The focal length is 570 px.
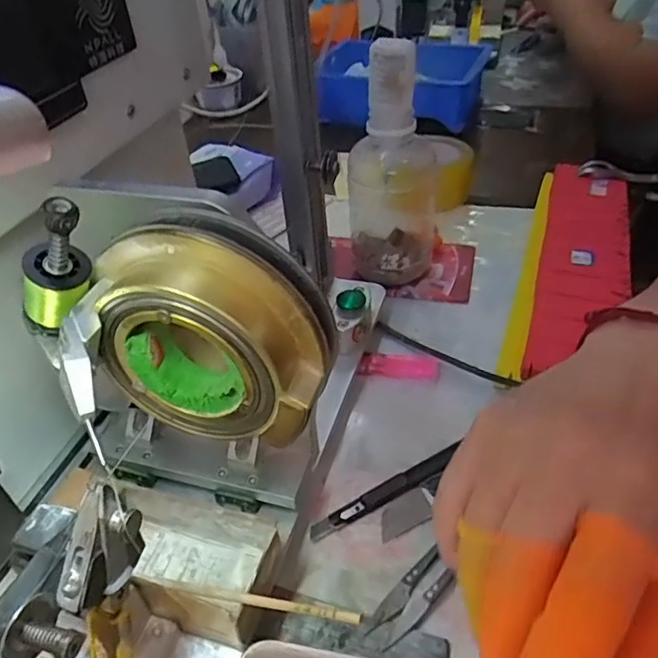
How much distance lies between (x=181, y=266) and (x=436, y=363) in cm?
25.9

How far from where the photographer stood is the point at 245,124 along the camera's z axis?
2.770 feet

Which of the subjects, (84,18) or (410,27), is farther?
(410,27)

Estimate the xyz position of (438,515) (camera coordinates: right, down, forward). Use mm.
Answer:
(38, 65, 201)

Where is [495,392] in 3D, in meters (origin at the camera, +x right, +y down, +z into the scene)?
(0.124, 0.048, 0.429)

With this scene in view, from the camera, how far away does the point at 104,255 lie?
0.259 meters

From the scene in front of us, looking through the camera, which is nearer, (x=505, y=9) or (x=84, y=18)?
(x=84, y=18)

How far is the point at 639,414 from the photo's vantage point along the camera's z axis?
16.4 cm

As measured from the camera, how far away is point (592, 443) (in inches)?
6.14

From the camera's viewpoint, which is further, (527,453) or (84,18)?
(84,18)

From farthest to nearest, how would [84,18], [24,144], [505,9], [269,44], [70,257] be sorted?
1. [505,9]
2. [269,44]
3. [84,18]
4. [70,257]
5. [24,144]

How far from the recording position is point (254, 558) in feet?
1.046

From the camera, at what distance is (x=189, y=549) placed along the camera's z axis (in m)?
0.327

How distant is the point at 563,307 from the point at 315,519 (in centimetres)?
25.9

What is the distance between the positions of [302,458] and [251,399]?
0.101 m

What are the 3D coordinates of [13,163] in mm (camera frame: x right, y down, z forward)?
(-81, -42, 147)

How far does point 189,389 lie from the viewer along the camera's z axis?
27.9 cm

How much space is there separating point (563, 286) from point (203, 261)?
1.116ft

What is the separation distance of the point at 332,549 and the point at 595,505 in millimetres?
225

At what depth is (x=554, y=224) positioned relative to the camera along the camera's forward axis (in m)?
0.531

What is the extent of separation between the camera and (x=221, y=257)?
239 millimetres

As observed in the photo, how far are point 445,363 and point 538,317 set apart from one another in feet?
0.275

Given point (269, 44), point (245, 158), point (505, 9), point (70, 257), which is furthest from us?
point (505, 9)
